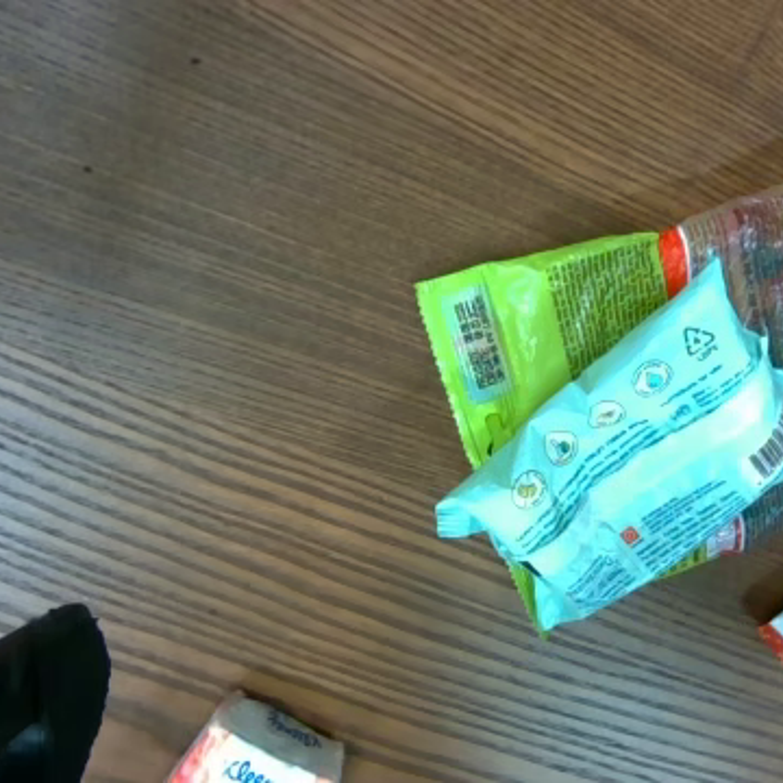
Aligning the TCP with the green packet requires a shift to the right.
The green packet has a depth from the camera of 23.5 cm.
